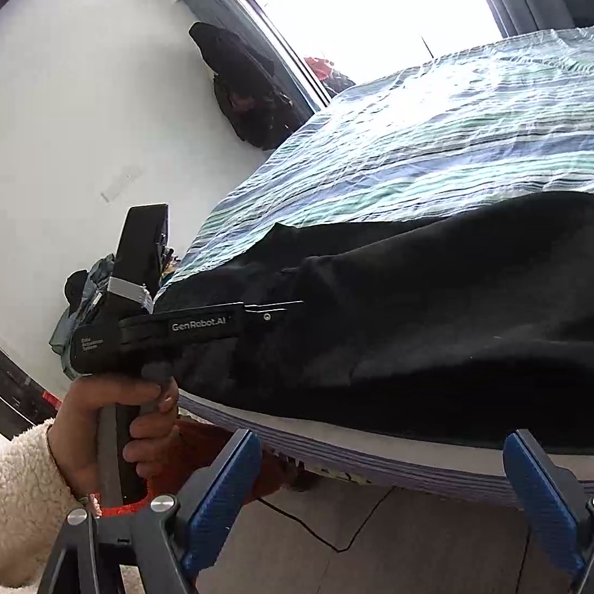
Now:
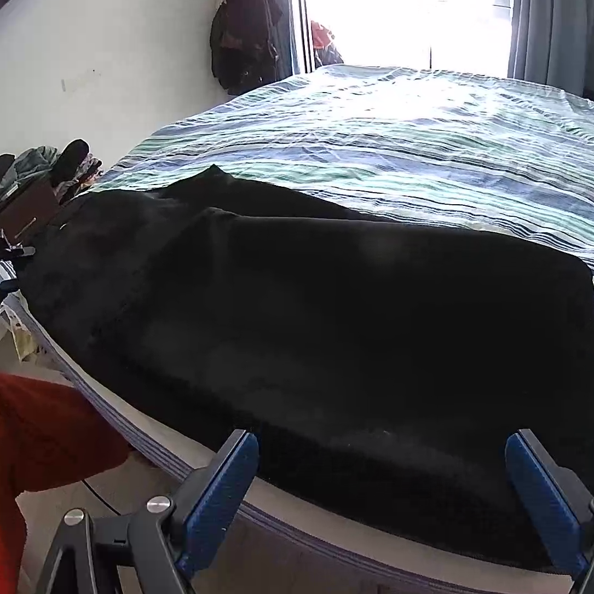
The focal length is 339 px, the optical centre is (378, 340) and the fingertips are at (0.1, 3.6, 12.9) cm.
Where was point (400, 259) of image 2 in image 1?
[442, 249]
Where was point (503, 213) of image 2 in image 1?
[518, 176]
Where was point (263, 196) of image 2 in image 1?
[324, 231]
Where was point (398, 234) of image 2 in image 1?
[436, 230]
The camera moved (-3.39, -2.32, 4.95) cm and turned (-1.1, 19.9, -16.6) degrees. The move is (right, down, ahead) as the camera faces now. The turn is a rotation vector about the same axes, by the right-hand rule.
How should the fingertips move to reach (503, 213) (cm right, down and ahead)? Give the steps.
Same point in image 1: (518, 176)
Lens distortion: too large to triangulate
Depth by eye ≈ 25.8 cm
Right of the camera ≈ 10.5 cm
Down from the camera ≈ -10.7 cm
Offset = (right, down, depth) − fingertips = (10.5, -10.7, 25.8) − (0.1, 3.6, 12.9) = (10.4, -14.3, 12.9) cm
Between the fingers? no
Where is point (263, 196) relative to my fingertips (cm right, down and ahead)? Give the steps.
Same point in image 1: (324, 231)
Lens distortion: too large to triangulate
Depth by eye ≈ 24.4 cm
Right of the camera ≈ -9.3 cm
Down from the camera ≈ -11.6 cm
Offset = (right, down, depth) − fingertips = (-9.3, -11.6, 24.4) − (0.1, 3.6, 12.9) = (-9.4, -15.2, 11.5) cm
Between the fingers? no
